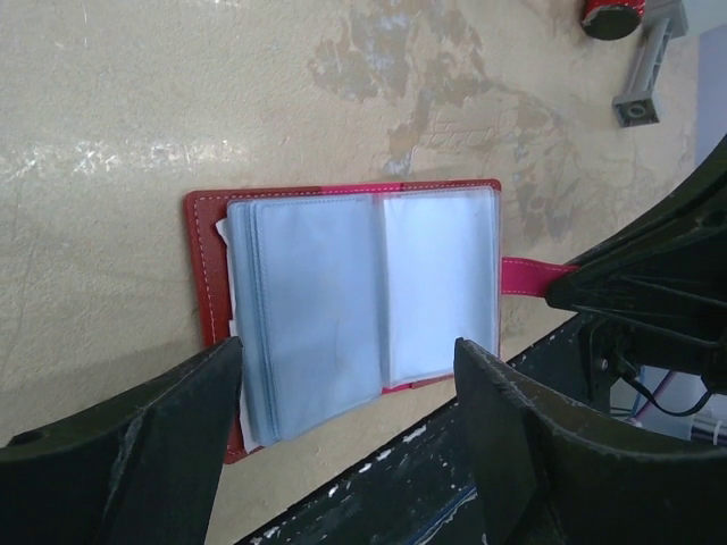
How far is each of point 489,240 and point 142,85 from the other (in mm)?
168

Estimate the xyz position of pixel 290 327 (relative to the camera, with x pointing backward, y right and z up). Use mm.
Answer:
(-172, -31, -20)

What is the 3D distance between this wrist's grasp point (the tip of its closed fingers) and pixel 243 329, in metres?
0.041

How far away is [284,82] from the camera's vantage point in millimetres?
176

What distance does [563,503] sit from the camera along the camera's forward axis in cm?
6.8

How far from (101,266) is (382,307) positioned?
0.113 m

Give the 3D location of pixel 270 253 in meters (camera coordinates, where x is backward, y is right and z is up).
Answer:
(-0.164, -0.037, 0.008)

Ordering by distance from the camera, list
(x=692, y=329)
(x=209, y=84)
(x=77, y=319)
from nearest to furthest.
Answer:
1. (x=77, y=319)
2. (x=209, y=84)
3. (x=692, y=329)

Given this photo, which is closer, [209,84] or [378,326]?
[209,84]

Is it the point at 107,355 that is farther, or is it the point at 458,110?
the point at 458,110

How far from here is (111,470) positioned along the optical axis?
72mm

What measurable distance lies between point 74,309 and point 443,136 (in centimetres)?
19.0

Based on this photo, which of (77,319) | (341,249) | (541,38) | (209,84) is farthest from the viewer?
(541,38)

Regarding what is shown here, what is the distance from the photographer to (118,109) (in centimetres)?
13.8

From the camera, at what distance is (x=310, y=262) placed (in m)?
0.176

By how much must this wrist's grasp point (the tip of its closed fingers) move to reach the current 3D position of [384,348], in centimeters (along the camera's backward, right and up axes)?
(-5.9, 1.5, -0.9)

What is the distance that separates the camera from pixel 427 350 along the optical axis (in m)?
0.225

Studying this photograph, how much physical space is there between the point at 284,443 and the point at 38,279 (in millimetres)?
112

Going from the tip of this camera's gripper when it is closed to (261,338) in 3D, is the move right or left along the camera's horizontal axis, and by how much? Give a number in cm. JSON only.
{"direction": "left", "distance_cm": 3.2}

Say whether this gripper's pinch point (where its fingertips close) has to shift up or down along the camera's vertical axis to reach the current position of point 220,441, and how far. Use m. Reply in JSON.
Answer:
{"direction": "down", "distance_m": 0.023}

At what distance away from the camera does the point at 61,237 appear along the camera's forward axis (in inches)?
5.16

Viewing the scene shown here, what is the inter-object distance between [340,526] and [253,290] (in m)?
0.128

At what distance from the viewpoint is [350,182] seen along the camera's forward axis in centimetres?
20.2

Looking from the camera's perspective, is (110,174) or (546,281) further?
(546,281)

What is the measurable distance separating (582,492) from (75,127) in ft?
0.512

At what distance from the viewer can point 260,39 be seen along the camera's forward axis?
16.8 centimetres

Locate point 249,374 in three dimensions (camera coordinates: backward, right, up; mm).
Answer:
(-164, -45, -36)
